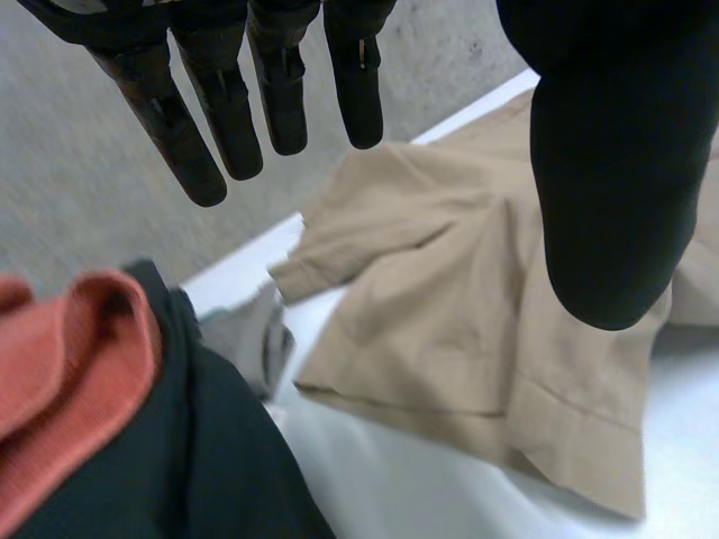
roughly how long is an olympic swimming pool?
an olympic swimming pool is 50 metres long.
Can you tell how far the grey cloth at [240, 338] is from the camera? Give it in centimetres.
about 34.9 cm
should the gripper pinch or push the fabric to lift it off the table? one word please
pinch
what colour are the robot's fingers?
black
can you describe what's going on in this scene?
a black robot hand is hovering over a white surface with some clothes on it. a tan piece of clothing is spread out below the hand, with dark and reddish fabric at the lower left and a small grey cloth next to it. a speckled grey surface shows past the edge of the white one.
How far does the surface at [230, 248] lie from the point of view of this shot? Give it in centimetres.
about 66.7 cm
